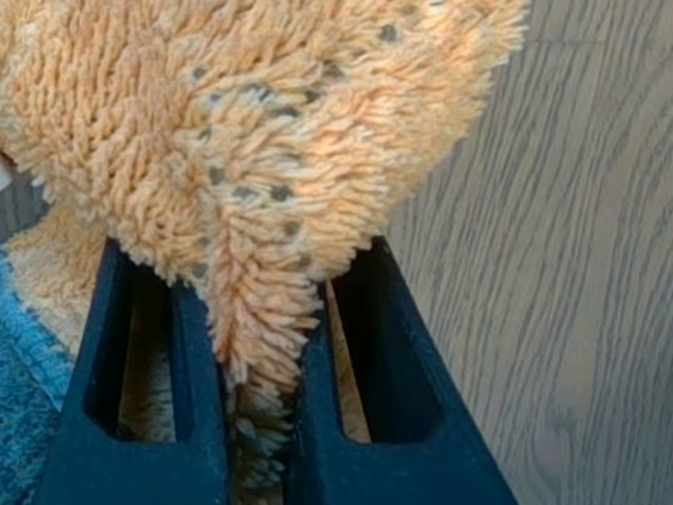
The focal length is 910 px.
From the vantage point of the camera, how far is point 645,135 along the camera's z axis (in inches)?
18.17

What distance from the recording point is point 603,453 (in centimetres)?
55.9

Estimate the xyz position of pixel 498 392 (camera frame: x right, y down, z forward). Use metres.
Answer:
(0.085, 0.075, 0.525)

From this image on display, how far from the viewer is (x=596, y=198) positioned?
474mm

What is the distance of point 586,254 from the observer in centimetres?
49.0

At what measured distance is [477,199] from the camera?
0.465 m

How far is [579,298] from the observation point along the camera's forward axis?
1.651 ft

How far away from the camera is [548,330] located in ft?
1.675

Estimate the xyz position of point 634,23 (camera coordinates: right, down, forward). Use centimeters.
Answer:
(13.1, -10.4, 43.2)

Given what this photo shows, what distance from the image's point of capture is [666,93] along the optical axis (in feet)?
1.484

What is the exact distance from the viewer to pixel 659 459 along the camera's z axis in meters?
0.568
